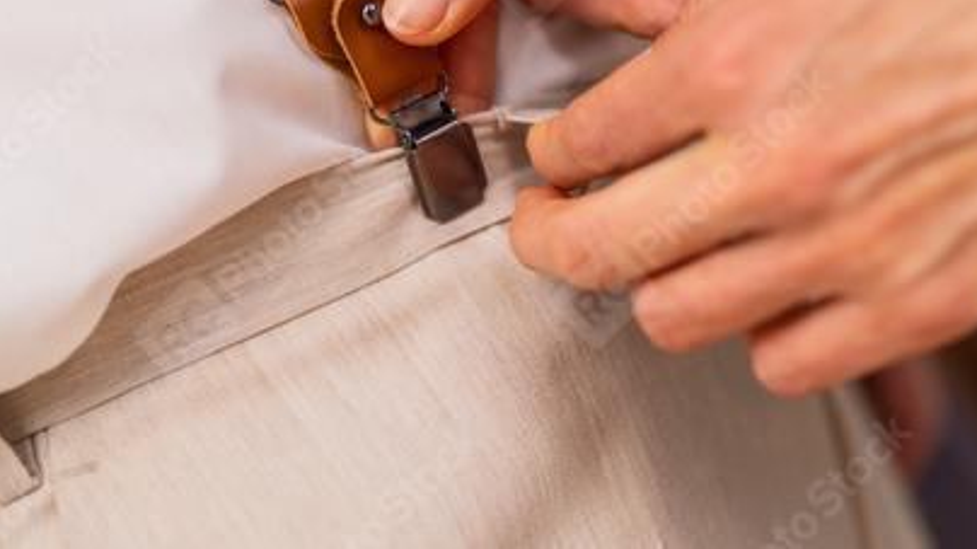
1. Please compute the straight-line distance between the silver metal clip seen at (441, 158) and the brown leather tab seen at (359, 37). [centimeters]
It comes to 3.8 cm.
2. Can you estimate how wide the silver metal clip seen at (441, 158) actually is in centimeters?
Best guess: 1.8 cm.
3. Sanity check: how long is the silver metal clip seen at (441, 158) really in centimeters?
I make the silver metal clip seen at (441, 158) about 3.2 cm.
